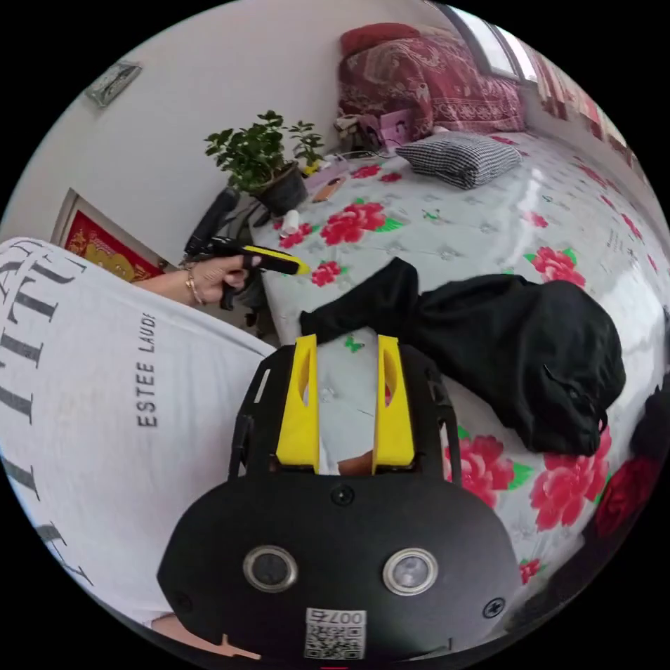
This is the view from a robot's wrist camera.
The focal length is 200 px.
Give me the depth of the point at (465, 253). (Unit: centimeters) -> approximately 34.4cm
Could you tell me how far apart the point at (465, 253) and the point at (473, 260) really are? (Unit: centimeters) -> approximately 2.4cm
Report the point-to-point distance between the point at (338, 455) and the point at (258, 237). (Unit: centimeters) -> approximately 90.3cm
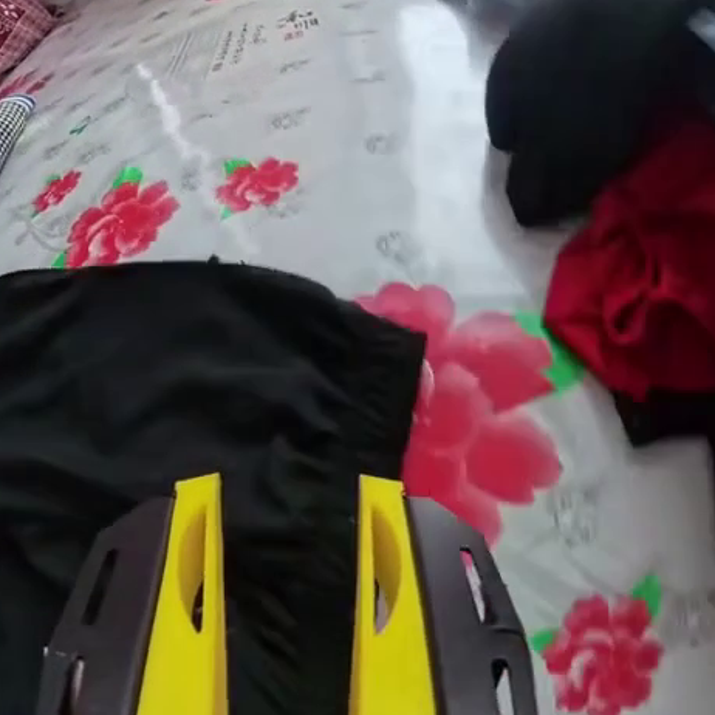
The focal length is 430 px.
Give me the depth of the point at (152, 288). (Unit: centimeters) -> approximately 36.4cm
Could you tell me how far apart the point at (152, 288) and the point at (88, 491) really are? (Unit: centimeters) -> approximately 18.7cm
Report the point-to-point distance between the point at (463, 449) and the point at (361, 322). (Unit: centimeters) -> approximately 11.4cm
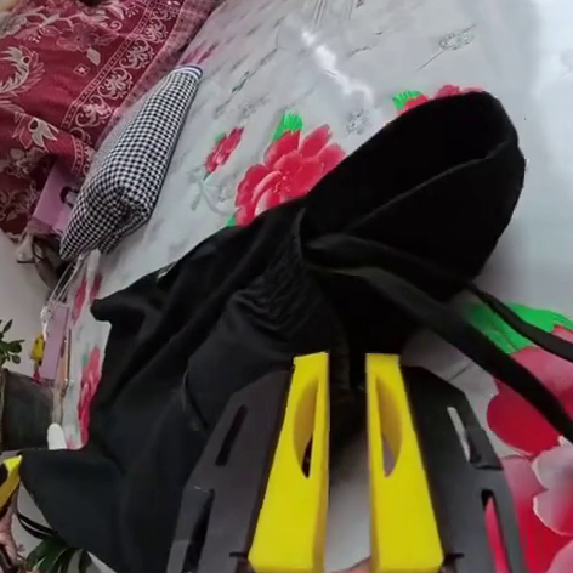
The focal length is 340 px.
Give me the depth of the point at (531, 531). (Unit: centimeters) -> approximately 11.2cm
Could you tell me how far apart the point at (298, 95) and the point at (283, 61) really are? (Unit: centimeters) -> approximately 14.5cm
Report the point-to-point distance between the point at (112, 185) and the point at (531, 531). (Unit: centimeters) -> approximately 74.4cm
